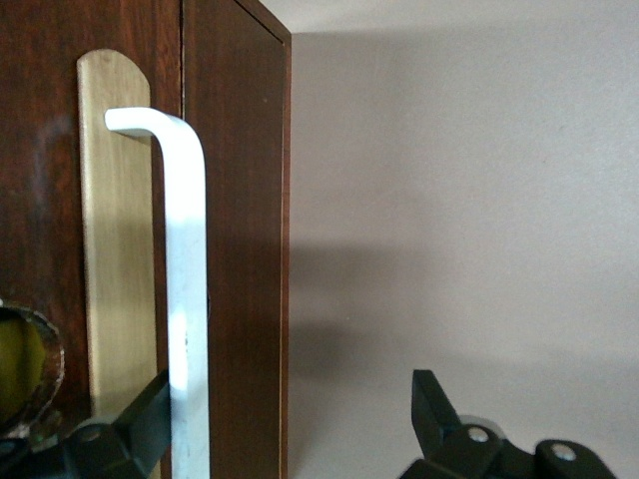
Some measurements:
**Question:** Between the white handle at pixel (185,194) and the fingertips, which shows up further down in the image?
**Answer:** In the image, the fingertips appear further down.

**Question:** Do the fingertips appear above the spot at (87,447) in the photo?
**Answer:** Yes.

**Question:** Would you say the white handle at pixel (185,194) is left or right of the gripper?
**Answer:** My answer: left.

